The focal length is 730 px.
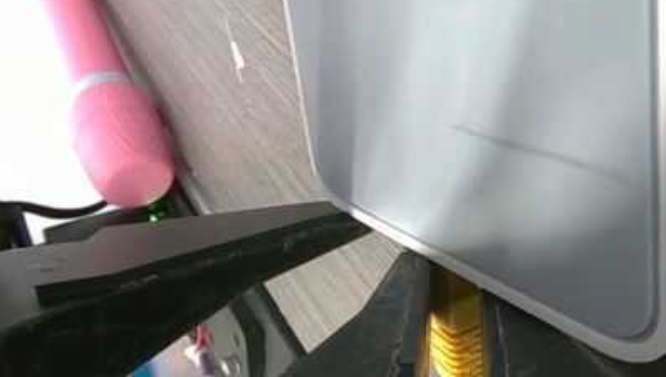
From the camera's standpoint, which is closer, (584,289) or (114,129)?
(584,289)

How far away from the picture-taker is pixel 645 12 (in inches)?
2.69

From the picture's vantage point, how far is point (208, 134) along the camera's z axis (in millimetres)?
332

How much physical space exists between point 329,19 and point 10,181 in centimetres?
62.3

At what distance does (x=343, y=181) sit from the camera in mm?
149

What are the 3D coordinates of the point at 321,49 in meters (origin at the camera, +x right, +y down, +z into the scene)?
(-0.002, -0.027, 0.143)

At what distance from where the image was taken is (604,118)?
7.8cm

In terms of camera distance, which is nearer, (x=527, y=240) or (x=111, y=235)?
(x=527, y=240)

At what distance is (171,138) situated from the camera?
399 millimetres

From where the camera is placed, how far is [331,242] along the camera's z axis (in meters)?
0.152

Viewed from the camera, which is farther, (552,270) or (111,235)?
(111,235)

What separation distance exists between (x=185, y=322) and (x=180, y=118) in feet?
0.825

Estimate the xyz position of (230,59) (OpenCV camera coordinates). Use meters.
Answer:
(-0.035, -0.047, 0.275)

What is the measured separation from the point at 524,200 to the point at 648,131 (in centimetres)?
2.6

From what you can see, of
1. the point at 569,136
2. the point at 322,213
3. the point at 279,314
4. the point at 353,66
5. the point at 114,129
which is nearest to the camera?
the point at 569,136

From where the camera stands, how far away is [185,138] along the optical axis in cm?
37.2

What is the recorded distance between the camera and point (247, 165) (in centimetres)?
29.4

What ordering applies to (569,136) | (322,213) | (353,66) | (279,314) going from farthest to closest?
1. (279,314)
2. (322,213)
3. (353,66)
4. (569,136)

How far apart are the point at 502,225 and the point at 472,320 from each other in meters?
0.036

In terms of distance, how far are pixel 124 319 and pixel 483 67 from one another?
0.223ft

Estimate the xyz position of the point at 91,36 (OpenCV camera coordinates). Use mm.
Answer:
(-131, -85, 436)

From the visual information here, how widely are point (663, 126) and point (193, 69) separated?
0.902 ft

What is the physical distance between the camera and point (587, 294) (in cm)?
8.9
